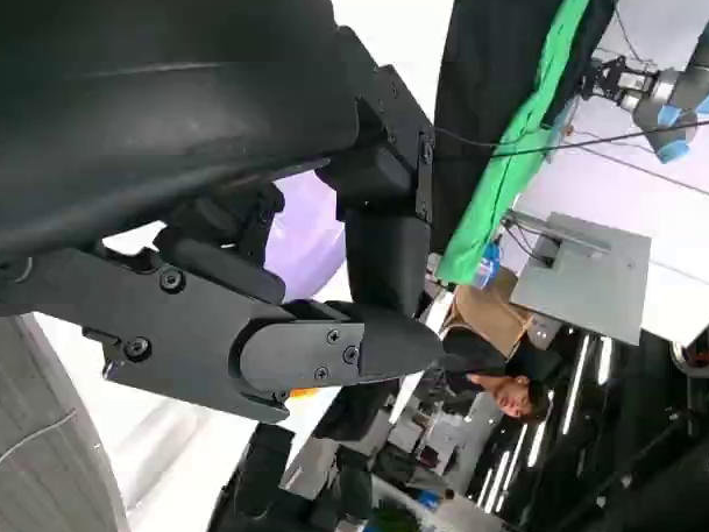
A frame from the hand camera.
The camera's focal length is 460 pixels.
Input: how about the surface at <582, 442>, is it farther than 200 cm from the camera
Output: yes
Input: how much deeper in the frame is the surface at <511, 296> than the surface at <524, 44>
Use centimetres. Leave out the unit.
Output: 64
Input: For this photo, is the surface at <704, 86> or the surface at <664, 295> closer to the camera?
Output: surface at <704, 86>
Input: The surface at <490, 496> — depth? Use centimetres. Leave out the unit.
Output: 500
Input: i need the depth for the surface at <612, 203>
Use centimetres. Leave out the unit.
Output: 205
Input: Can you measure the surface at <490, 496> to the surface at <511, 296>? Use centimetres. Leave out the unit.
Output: 455
